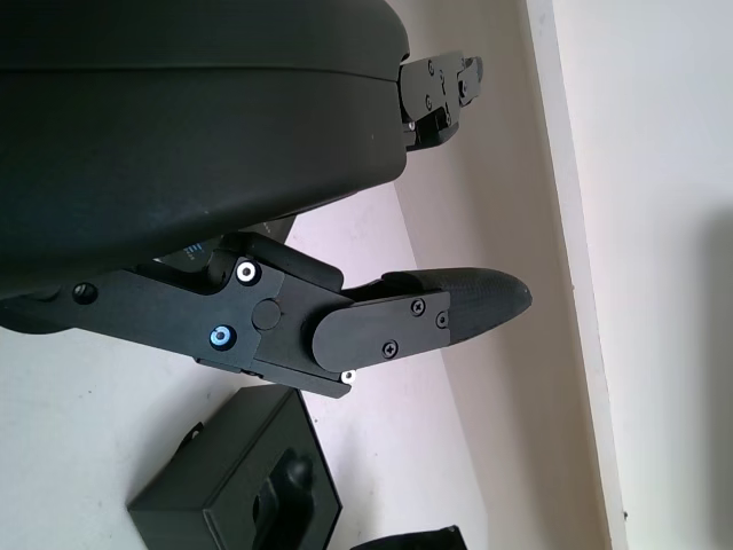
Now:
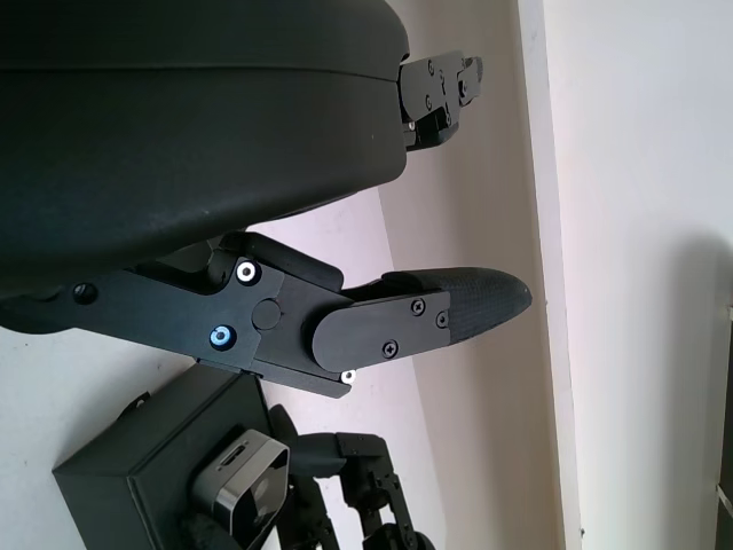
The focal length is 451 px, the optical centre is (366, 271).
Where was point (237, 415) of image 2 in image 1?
[288, 439]
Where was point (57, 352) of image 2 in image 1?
[117, 394]
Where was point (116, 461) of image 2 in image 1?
[184, 495]
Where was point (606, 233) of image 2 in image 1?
[627, 215]
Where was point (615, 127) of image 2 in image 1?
[629, 108]
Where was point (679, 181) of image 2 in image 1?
[700, 156]
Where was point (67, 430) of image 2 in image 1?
[133, 468]
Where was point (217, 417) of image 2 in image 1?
[273, 442]
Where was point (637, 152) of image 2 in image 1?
[654, 131]
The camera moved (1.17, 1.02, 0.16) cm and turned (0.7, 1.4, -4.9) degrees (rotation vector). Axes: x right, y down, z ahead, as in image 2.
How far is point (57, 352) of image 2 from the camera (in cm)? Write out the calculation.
Match in image 1: (117, 394)
Lens distortion: small
With the camera's turn undone = (117, 394) rotated by (-0.7, -1.4, 4.9) degrees = (92, 379)
Disparity in x = 92 − 57 = 35 px
Pixels from centre = 92 − 366 = -274 px
Depth = (focal length × move right − pixels from centre × move ahead) / disparity = (451 × 1.17 − (-274) × 0.16) / 35 = (527.67 − (-43.84)) / 35 = 571.51 / 35 = 16.3 cm
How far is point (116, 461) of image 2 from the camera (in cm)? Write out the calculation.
Match in image 1: (184, 495)
Lens distortion: small
With the camera's turn undone = (184, 495) rotated by (-0.7, -1.4, 4.9) degrees = (151, 487)
Disparity in x = 151 − 116 = 35 px
Pixels from centre = 151 − 366 = -215 px
Depth = (focal length × move right − pixels from centre × move ahead) / disparity = (451 × 1.17 − (-215) × 0.16) / 35 = (527.67 − (-34.4)) / 35 = 562.07 / 35 = 16.1 cm
